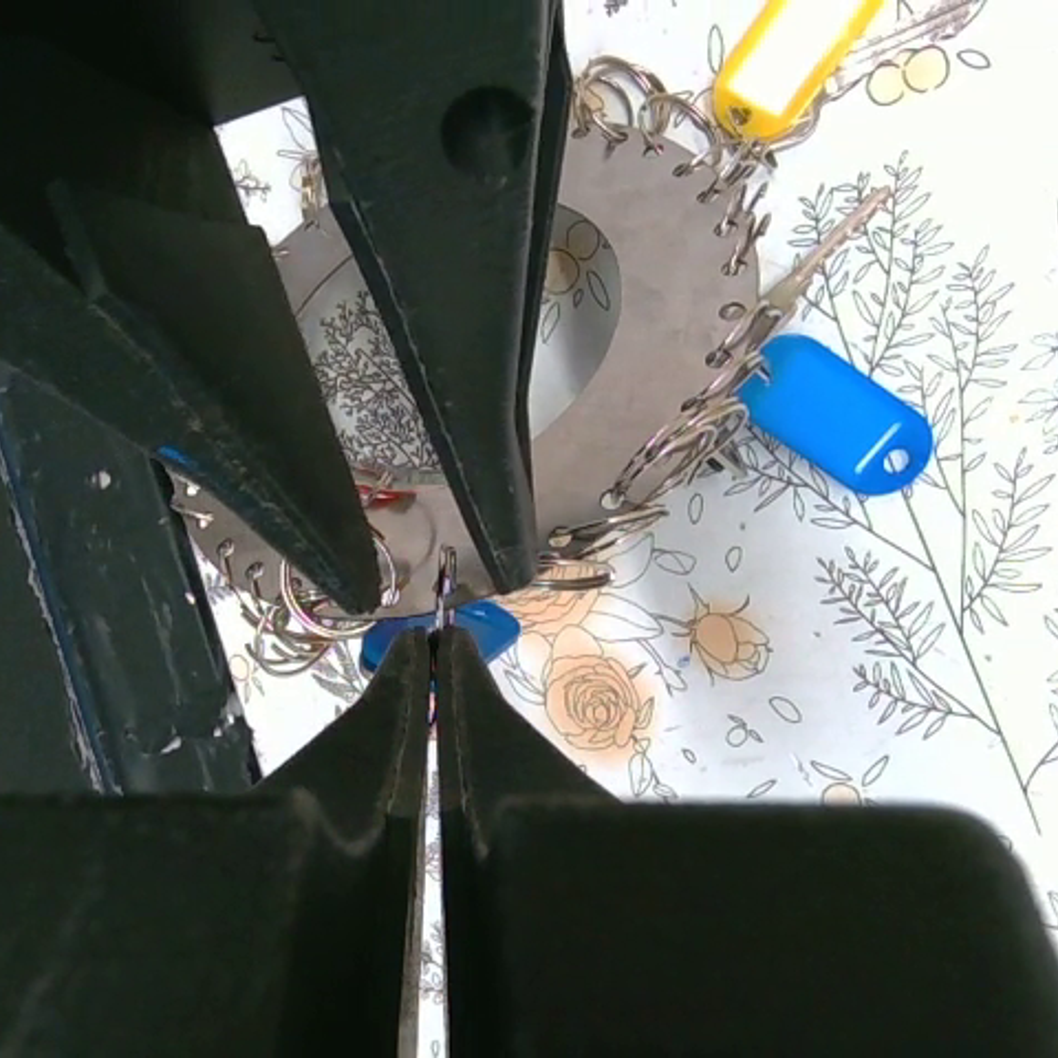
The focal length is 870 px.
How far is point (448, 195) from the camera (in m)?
0.08
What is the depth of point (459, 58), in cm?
6.5
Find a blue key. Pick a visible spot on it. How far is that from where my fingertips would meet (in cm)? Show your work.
Where the fingertips would meet: pixel (435, 650), depth ≈ 14.9 cm
Blue key: pixel (818, 406), depth ≈ 19.0 cm
Ahead = object depth − fingertip depth = 19.0 − 14.9 = 4.1 cm
Right of the fingertips ≈ 8.4 cm
Down from the fingertips ≈ -4.8 cm
Total distance = √(ahead² + right² + down²) = √(4.1² + 8.4² + (-4.8)²) = 10.5 cm
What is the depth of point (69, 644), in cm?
30.8
